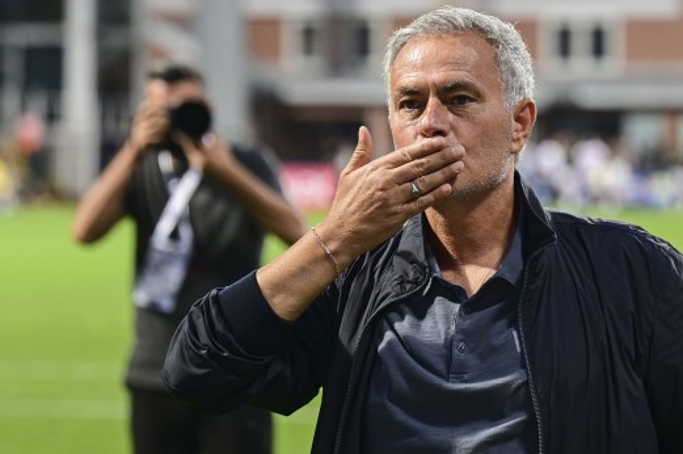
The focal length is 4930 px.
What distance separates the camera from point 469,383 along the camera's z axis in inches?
339

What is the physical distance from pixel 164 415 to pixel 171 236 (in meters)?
0.74

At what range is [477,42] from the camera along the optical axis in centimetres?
863

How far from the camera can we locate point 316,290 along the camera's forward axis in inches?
341

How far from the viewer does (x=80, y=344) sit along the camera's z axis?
155 ft

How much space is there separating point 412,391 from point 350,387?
0.13 meters

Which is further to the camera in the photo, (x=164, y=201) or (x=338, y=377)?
(x=164, y=201)

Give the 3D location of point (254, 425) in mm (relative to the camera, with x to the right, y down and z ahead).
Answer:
(-285, 653, 16201)

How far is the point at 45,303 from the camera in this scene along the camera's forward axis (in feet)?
192

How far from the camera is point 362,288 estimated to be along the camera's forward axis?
29.4 ft

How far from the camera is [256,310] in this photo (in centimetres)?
875

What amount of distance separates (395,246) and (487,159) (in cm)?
45

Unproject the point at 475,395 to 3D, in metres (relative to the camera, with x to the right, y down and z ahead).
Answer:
(0.23, 0.29, 8.60)

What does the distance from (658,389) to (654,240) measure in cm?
30

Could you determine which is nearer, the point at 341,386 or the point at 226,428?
the point at 341,386

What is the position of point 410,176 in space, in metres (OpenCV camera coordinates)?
(0.12, -0.08, 8.27)

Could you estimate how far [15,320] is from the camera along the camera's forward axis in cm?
5345

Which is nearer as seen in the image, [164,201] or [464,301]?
[464,301]

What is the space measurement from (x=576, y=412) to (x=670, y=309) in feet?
1.10

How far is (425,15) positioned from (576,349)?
0.66 meters

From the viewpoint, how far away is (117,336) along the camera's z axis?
161 feet
